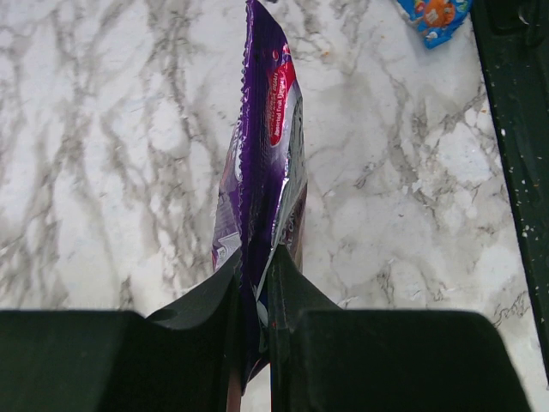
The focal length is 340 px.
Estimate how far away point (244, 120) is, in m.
0.11
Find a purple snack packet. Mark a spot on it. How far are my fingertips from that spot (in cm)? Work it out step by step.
Where the fingertips would meet: pixel (261, 252), depth ≈ 14.9 cm
Purple snack packet: pixel (263, 180), depth ≈ 11.4 cm
Ahead = object depth - fingertip depth = 11.4 - 14.9 = -3.5 cm
Right of the fingertips ≈ 0.2 cm
Down from the fingertips ≈ -2.9 cm
Total distance = sqrt(ahead^2 + right^2 + down^2) = sqrt((-3.5)^2 + 0.2^2 + (-2.9)^2) = 4.5 cm
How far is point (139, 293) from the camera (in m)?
0.35
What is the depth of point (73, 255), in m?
0.39
